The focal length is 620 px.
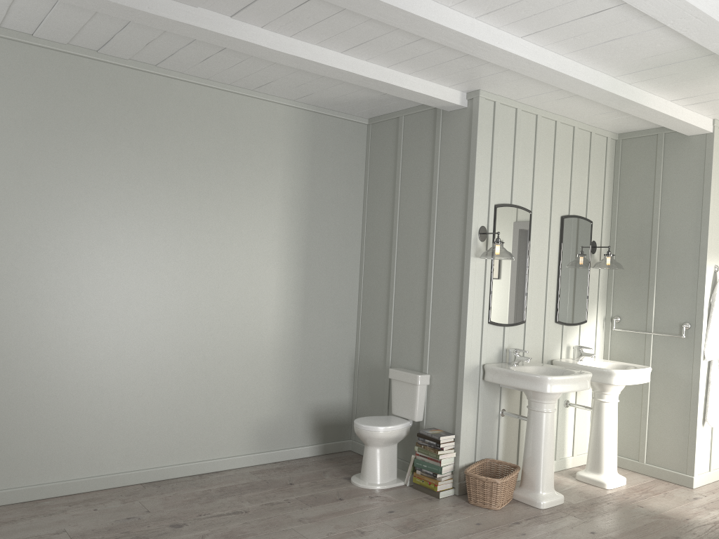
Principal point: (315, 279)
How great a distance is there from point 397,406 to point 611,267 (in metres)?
2.04

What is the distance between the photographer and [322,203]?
495 centimetres

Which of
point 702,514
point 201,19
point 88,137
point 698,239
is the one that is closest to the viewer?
point 201,19

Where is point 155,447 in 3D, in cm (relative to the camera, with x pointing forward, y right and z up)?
(422, -109, -114)

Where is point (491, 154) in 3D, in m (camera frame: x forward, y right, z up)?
(4.33, 1.22, 0.87)

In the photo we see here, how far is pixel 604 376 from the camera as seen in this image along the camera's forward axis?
4.46 m

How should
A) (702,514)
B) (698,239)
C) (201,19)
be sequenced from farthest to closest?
1. (698,239)
2. (702,514)
3. (201,19)

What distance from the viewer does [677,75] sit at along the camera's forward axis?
12.3 feet

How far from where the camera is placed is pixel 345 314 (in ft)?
16.8

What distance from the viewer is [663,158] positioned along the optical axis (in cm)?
495

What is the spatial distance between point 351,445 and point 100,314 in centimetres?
238

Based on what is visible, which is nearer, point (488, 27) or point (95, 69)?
point (488, 27)

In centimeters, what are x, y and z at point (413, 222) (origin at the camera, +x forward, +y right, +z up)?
(472, 74, 43)

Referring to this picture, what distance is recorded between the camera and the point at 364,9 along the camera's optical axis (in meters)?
2.83

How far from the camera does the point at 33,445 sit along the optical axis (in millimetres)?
3764

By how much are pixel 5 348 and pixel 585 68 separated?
149 inches

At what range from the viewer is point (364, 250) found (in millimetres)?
5166

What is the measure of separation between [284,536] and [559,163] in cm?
339

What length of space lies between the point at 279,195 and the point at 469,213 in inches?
55.9

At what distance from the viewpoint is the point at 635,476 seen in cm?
490

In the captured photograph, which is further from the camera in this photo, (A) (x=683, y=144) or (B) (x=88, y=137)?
(A) (x=683, y=144)

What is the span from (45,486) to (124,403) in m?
0.66

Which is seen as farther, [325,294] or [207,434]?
[325,294]
